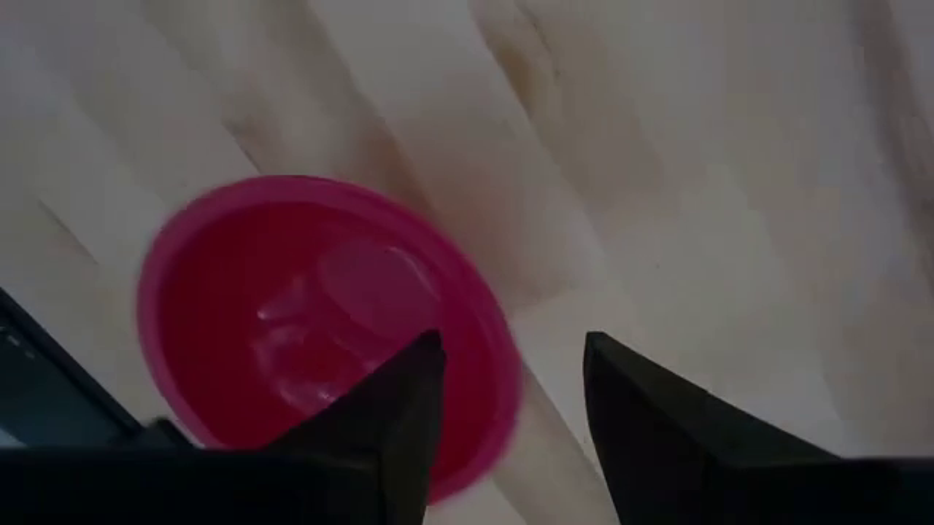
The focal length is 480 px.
Along the approach direction, how far is the pink bowl located at (305, 321) past the fingertips? -> 4.7 cm
Am I to the right of the pink bowl located at (305, 321), meaning I should slide left? Yes or no? -> Yes
